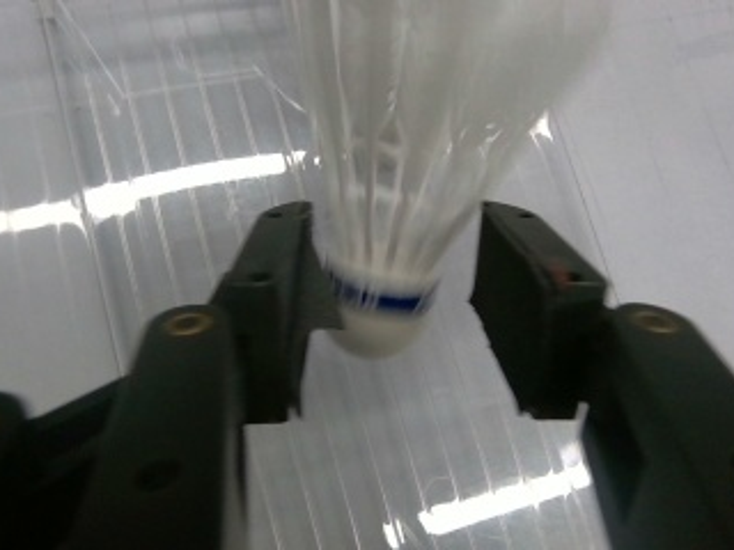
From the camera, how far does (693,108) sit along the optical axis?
18.6 centimetres

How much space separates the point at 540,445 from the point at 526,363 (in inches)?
3.20

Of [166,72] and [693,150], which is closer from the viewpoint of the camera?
[166,72]

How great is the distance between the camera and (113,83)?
14.8 cm

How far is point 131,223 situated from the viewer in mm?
142

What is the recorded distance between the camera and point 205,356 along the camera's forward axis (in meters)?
0.07

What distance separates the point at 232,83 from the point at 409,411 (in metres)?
0.11

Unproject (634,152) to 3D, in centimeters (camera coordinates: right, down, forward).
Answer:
(9.7, -4.5, 17.8)

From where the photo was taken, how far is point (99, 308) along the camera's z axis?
0.447 ft

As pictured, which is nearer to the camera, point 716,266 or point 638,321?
point 638,321

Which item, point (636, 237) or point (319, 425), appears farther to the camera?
point (636, 237)

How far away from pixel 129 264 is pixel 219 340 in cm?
8.4

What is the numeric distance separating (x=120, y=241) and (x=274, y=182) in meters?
0.05

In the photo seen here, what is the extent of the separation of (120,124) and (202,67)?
0.03 metres

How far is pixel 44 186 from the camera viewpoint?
0.457 ft

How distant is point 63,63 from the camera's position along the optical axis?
146 millimetres

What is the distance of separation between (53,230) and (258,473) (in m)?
0.09

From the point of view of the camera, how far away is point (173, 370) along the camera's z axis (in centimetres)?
6.5

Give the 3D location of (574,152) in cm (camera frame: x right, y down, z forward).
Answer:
(7.3, -4.3, 17.3)

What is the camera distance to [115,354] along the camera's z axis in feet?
0.44

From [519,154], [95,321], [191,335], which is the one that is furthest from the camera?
[519,154]

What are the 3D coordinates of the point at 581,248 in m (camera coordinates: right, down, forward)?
(0.073, -0.009, 0.167)

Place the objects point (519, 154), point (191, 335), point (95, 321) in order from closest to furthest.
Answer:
point (191, 335) < point (95, 321) < point (519, 154)
